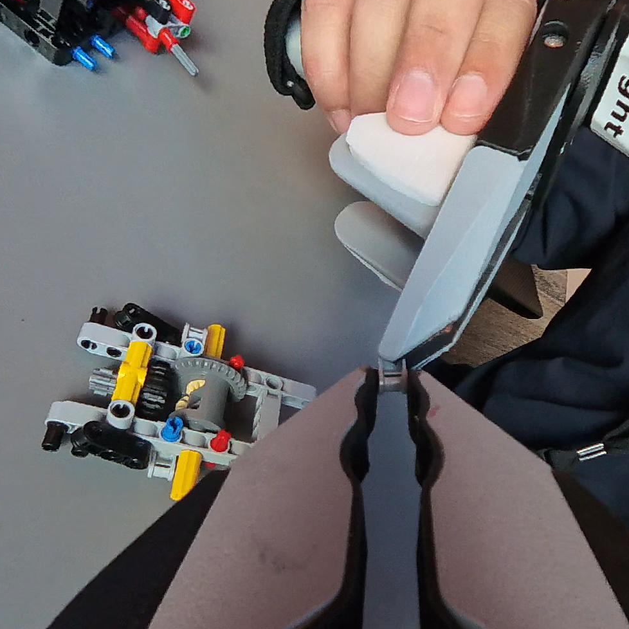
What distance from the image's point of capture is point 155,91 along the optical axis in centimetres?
30.8

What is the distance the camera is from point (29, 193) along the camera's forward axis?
227 mm

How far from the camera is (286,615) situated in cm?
6.4

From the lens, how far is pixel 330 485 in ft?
0.288

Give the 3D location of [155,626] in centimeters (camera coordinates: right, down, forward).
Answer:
(-2.1, 4.2, 6.5)

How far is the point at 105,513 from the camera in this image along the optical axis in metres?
0.169

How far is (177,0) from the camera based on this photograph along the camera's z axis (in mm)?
313

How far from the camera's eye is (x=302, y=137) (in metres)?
0.376

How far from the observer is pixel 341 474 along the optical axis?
0.090m

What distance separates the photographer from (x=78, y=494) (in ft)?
0.553
